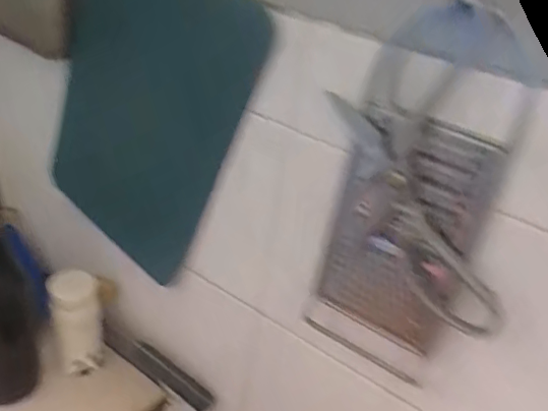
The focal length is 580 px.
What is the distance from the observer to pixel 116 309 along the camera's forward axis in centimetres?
69.2

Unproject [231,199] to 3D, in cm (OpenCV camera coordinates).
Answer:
(-4.1, -0.5, 56.2)

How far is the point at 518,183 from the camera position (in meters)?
0.40

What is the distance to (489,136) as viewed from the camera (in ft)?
1.31

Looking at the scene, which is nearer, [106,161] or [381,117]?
[381,117]

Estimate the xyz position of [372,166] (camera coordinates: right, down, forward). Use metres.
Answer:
(0.075, -0.030, 0.449)

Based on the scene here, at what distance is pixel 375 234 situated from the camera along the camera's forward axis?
463mm

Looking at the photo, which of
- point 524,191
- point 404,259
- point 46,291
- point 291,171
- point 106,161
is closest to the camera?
point 524,191

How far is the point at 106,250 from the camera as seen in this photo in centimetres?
107.1

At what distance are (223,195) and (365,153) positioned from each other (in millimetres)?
168

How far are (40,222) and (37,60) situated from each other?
325 millimetres

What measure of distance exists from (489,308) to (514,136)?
12.1 cm

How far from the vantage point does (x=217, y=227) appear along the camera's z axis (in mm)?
581

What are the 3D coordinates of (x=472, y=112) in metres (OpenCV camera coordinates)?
(0.133, -0.062, 0.401)

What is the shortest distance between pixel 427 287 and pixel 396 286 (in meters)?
0.03

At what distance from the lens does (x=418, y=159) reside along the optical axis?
426 millimetres

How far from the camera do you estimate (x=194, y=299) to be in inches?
24.68

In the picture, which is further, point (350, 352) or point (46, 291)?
point (46, 291)

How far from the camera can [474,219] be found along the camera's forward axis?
1.371ft

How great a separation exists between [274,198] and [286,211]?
1.6cm

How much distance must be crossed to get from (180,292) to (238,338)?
0.08m

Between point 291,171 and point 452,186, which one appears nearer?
point 452,186

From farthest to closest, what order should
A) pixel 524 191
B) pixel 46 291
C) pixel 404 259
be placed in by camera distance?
pixel 46 291
pixel 404 259
pixel 524 191
